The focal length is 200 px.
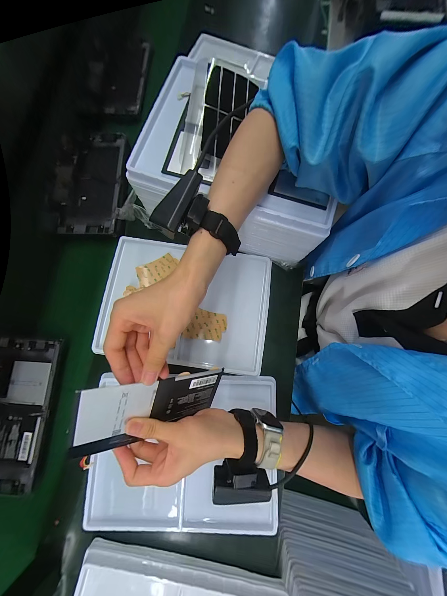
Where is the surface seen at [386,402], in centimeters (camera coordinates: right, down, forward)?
(16.1, 10.3, 19.3)

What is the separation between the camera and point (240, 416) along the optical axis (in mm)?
269

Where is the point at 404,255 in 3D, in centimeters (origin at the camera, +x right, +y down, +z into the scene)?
(17.3, -4.0, 18.6)

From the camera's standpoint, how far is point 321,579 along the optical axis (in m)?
0.346

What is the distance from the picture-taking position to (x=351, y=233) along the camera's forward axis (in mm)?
265

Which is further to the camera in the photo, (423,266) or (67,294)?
(67,294)

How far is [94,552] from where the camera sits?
0.315m

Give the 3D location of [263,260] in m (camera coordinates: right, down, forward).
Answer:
(0.085, -0.079, 0.415)

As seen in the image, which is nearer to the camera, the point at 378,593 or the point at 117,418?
the point at 117,418

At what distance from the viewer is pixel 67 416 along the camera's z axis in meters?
0.372

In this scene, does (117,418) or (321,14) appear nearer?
(117,418)

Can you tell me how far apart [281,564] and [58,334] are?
24.37 inches

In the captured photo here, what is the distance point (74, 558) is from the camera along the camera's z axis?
1.090 ft

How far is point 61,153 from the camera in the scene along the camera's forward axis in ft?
1.513

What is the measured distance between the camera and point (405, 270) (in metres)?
0.189

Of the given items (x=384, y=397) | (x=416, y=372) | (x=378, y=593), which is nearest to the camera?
(x=416, y=372)

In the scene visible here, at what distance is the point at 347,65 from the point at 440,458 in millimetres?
386

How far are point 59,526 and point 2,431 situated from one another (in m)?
0.191

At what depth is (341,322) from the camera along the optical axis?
0.270m

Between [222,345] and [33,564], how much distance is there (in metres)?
0.459

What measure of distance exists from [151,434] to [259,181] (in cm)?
32.4

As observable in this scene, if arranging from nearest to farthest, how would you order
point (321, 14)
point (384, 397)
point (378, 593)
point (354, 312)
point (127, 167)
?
point (384, 397), point (354, 312), point (127, 167), point (378, 593), point (321, 14)

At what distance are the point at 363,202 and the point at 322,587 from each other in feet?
2.026
